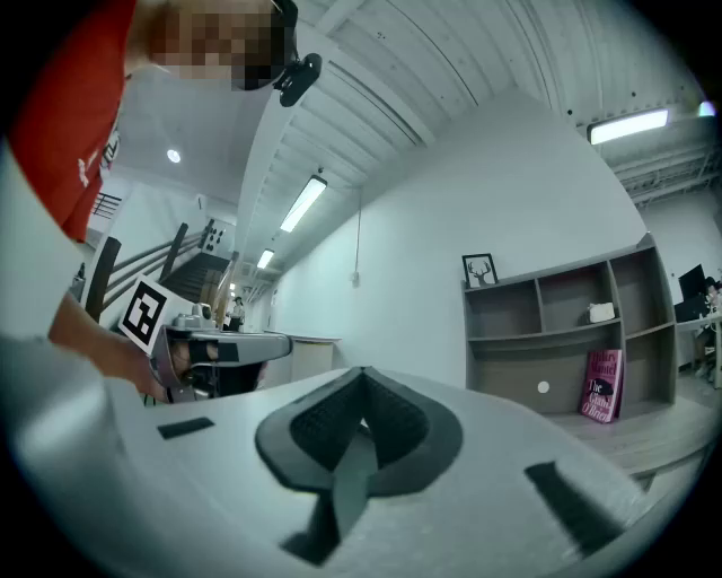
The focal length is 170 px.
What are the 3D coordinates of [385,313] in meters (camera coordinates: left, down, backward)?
(-0.165, 0.219, -1.254)

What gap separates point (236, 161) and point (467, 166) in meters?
3.198

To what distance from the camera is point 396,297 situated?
120.9cm

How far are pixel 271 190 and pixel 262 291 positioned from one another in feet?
13.011

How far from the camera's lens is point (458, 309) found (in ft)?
2.756

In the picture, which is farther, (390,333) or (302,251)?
(302,251)

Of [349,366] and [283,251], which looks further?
[283,251]

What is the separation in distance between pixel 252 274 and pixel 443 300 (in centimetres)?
551.3

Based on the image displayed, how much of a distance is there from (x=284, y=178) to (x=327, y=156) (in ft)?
2.413

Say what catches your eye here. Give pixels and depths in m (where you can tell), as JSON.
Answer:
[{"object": "pink book", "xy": [602, 386]}, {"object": "white wall", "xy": [417, 261], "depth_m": 1.141}, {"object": "red sleeve", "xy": [80, 123]}]

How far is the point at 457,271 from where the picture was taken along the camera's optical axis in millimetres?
898

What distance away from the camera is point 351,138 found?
5.056 feet

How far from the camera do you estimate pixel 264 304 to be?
5.045 meters

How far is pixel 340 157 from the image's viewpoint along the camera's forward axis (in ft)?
5.791

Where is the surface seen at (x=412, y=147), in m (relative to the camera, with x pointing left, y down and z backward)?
(-0.528, -1.472, -1.509)

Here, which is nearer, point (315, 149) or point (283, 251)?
point (315, 149)

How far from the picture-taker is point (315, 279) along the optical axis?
8.145ft

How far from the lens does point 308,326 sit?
7.422 feet
